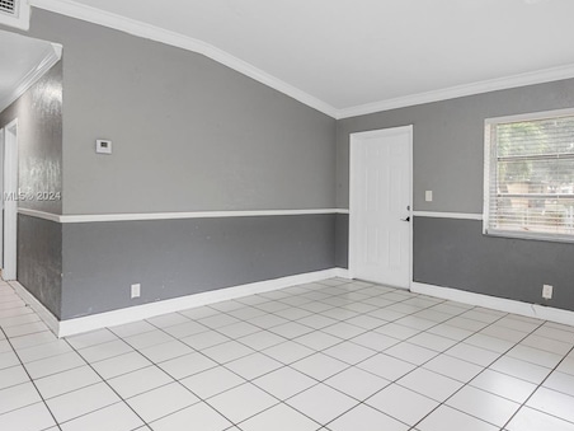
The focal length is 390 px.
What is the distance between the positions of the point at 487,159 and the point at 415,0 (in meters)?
2.04

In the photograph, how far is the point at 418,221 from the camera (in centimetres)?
478

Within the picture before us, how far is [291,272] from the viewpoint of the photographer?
526 centimetres

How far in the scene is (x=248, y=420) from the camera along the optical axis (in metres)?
2.20

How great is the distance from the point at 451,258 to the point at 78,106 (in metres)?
4.17

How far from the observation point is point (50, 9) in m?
3.23

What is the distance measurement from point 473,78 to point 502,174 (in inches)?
42.9

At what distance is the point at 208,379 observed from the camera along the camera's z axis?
2.66 metres

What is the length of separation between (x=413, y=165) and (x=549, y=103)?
5.19 feet

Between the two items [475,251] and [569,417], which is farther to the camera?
[475,251]

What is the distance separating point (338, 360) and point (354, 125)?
3524 mm

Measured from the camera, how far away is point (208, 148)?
433 centimetres

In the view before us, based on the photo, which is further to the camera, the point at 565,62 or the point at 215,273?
the point at 215,273

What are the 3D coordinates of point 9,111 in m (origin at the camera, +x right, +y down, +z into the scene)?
(-3.70, -1.40, 5.30)

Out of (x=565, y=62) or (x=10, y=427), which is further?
(x=565, y=62)

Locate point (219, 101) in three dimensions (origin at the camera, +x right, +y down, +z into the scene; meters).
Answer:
(-0.76, -1.30, 4.38)

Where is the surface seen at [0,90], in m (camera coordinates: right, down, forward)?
(-3.57, -1.56, 4.96)

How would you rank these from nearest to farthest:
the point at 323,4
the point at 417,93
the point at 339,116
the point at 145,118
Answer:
the point at 323,4
the point at 145,118
the point at 417,93
the point at 339,116

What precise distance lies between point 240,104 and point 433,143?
2363 mm

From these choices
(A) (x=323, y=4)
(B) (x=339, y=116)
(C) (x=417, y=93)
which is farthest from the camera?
(B) (x=339, y=116)

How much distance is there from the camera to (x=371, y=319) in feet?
12.7

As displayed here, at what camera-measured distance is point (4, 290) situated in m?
5.00

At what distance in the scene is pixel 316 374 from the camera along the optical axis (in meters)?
2.73
